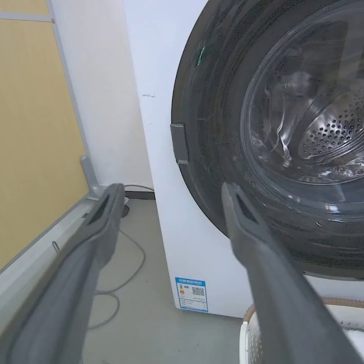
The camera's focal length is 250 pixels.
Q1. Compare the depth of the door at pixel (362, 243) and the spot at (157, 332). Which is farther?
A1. The spot at (157, 332)

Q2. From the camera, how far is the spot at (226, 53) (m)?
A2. Roughly 0.307 meters

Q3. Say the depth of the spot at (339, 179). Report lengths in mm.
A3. Roughly 410 millimeters

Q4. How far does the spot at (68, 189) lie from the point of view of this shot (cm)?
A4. Roughly 103.3 centimeters

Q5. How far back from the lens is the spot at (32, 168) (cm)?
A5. Roughly 85.3 centimeters

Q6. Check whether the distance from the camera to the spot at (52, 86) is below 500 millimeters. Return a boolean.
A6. False

